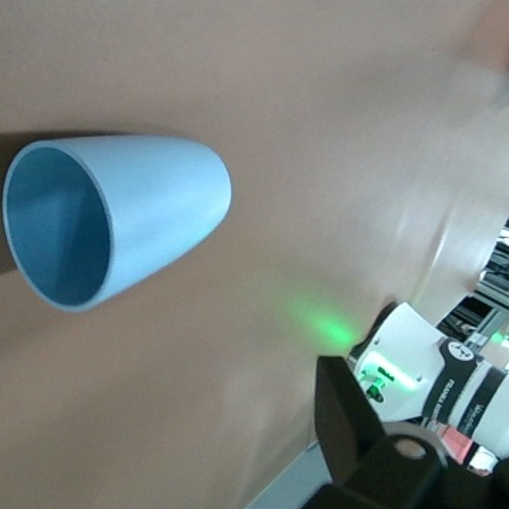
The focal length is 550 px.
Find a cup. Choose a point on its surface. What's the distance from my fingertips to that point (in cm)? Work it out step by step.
Where the fingertips would meet: pixel (153, 386), depth ~ 16.4 cm
Cup: pixel (110, 223), depth ~ 22.7 cm
Forward = object depth - fingertip depth = 22.7 - 16.4 = 6.3 cm
Right of the fingertips ~ -2.2 cm
Down from the fingertips ~ -4.3 cm
Total distance = sqrt(forward**2 + right**2 + down**2) = sqrt(6.3**2 + (-2.2)**2 + (-4.3)**2) = 7.9 cm
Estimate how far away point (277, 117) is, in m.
0.421
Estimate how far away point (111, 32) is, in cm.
27.7
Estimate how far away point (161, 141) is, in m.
0.287
